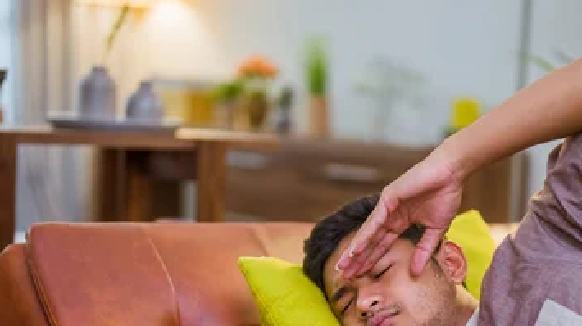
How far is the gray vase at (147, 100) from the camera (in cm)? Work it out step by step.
Endpoints: (144, 80), (144, 120)
Actual size ≈ 10.3 cm
Size in pixels = 120 − 80 = 40 px
Focal length ≈ 1190 px
Distance = focal length × actual size ÷ size in pixels = 1190 × 10.3 ÷ 40 = 306.4 cm
